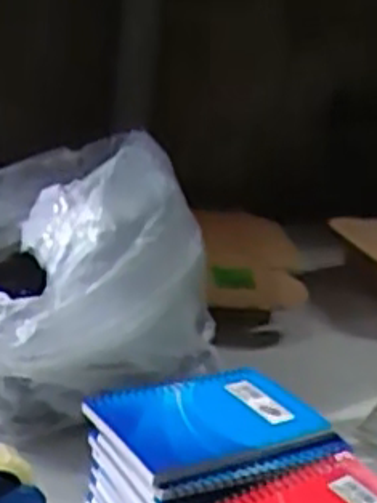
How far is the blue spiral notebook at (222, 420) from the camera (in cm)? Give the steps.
Edges: (82, 406), (332, 431)
Real size ≈ 15.2 cm
Size in the image = √((332 − 82)² + (431 − 406)²) = 251 px
Focal length ≈ 900 px
Depth = focal length × real size ÷ size in the image = 900 × 15.2 ÷ 251 = 54.5 cm
